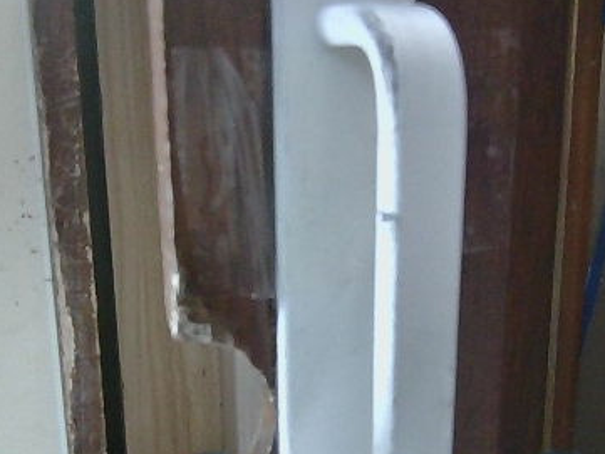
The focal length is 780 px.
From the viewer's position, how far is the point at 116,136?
25.0 centimetres

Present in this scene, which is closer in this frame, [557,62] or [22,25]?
[22,25]

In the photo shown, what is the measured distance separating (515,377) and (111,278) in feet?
0.55

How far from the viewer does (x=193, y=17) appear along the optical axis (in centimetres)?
14.4

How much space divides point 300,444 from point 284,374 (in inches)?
0.64

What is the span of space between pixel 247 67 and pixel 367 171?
0.03 meters

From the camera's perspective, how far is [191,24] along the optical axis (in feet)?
0.47

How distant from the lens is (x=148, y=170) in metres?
0.26

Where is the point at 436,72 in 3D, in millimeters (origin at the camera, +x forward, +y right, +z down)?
(126, 21, -25)

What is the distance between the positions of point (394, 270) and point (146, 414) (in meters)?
0.17

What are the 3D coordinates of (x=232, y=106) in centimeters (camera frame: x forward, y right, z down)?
(14.8, -1.3, -2.2)

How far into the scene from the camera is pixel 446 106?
0.13 metres

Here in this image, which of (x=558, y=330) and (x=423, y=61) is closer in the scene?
(x=423, y=61)

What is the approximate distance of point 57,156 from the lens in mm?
246

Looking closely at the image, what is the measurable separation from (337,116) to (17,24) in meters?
0.14

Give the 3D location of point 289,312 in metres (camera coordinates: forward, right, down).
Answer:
(0.155, -0.003, 0.017)

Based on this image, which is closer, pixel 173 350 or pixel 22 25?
pixel 22 25

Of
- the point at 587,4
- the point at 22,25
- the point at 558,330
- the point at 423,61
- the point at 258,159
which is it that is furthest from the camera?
the point at 558,330

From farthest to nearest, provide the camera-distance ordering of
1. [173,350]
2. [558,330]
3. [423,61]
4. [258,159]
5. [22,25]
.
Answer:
[558,330]
[173,350]
[22,25]
[258,159]
[423,61]

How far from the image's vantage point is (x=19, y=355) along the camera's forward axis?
0.26 meters

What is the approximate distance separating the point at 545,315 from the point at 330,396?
0.18 metres

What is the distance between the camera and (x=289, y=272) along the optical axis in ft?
0.50

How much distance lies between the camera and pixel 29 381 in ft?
0.85
